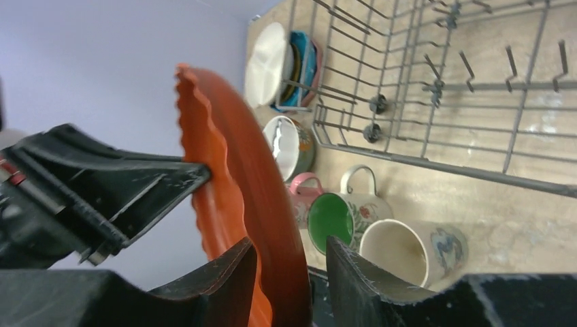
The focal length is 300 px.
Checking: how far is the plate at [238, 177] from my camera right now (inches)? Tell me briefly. The plate at [238, 177] lies at roughly 5 in from the camera.
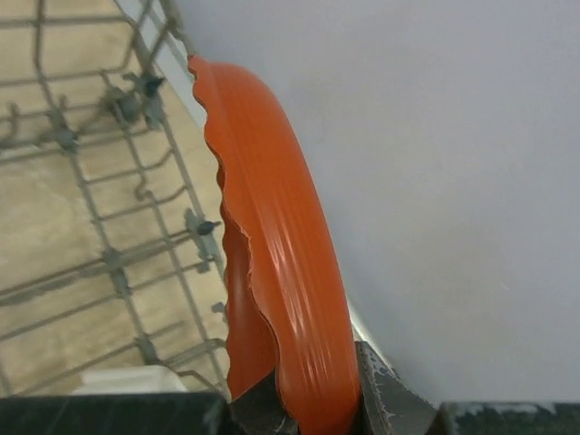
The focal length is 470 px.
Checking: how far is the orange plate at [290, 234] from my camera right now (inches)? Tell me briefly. The orange plate at [290, 234] lies at roughly 4 in from the camera.
